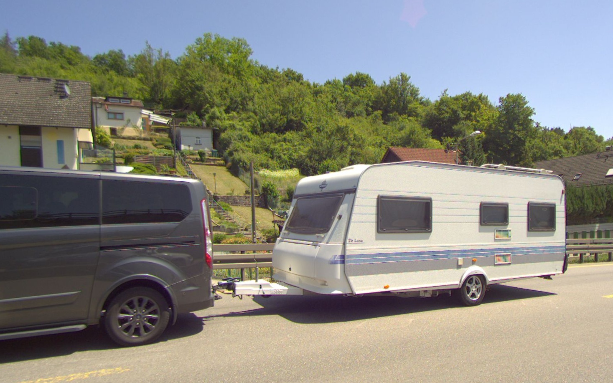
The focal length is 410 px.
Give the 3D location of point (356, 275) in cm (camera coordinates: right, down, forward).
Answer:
(85, 137, 688)

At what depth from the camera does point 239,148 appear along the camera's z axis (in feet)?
178

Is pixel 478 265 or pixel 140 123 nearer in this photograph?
pixel 478 265

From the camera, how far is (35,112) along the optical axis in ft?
97.4

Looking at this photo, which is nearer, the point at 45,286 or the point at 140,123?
the point at 45,286

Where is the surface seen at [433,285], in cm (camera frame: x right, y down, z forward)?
(216, 153, 681)

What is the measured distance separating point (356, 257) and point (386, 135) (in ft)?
225

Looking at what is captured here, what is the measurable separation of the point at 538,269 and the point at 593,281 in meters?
2.91

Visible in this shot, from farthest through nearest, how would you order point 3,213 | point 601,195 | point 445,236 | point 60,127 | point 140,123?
point 140,123
point 601,195
point 60,127
point 445,236
point 3,213

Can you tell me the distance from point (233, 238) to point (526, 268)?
5955mm

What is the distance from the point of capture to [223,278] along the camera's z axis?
5.47 meters

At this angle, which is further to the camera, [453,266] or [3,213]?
[453,266]

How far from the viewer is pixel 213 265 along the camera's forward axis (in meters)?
5.22

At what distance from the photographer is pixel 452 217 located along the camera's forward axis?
23.3ft

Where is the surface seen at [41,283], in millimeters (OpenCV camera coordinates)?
(-2750, 931, 4384)

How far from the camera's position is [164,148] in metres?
53.4

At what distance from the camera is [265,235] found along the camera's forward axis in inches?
224

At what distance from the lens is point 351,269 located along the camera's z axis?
6.86m

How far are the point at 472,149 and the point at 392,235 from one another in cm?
3036

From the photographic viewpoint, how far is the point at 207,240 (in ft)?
17.2

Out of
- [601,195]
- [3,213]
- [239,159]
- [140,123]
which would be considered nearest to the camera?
[3,213]

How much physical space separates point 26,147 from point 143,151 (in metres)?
16.1

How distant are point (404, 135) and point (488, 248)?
68.8 metres
